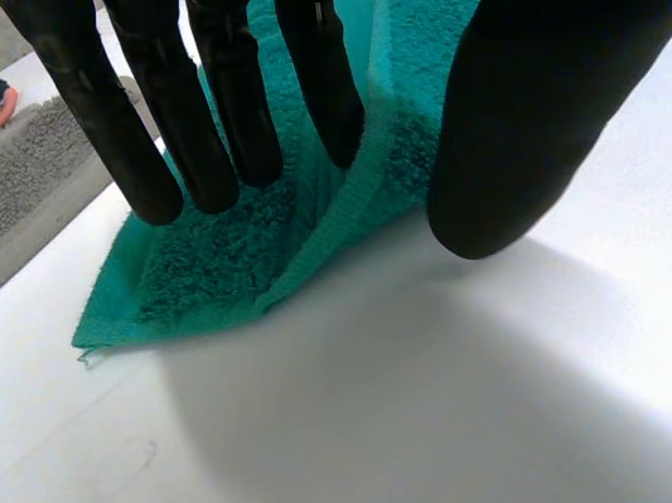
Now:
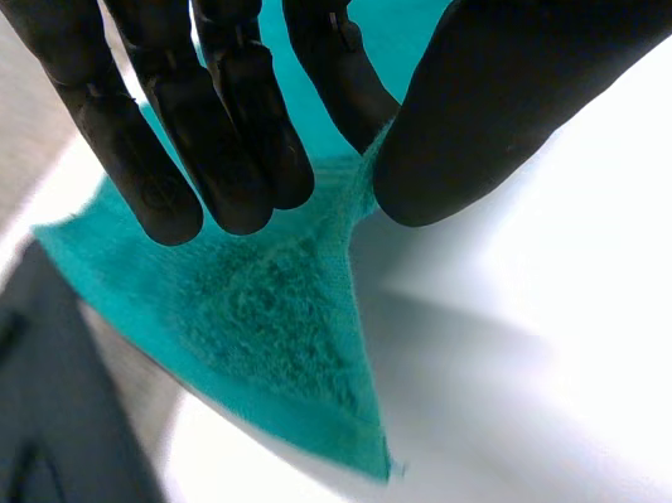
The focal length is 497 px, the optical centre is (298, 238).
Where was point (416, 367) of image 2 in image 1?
[211, 380]
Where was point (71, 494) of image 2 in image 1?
out of view
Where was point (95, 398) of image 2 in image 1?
out of view
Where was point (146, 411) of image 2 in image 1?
out of view
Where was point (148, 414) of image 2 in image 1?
out of view
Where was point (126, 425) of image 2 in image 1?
out of view
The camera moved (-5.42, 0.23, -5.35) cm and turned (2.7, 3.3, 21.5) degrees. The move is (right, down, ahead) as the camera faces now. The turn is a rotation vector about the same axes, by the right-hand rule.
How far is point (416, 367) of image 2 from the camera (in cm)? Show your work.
Match in image 1: (211, 380)
Lens distortion: small
Without the rotation = (211, 380) rotated by (-2.7, -3.3, -21.5) degrees = (244, 435)
Shift in x = 244 − 416 = -172 px
Pixels from centre = 244 − 298 = -54 px
Depth = (focal length × move right − pixels from centre × move ahead) ÷ shift = (497 × (-5.42) − (-54) × (-5.35)) ÷ (-172) = (-2693.74 − 288.9) ÷ (-172) = -2982.64 ÷ (-172) = 17.3 cm
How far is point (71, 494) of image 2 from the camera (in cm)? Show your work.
Match in image 1: out of view, so can't triangulate
Depth by eye ≈ 21.7 cm
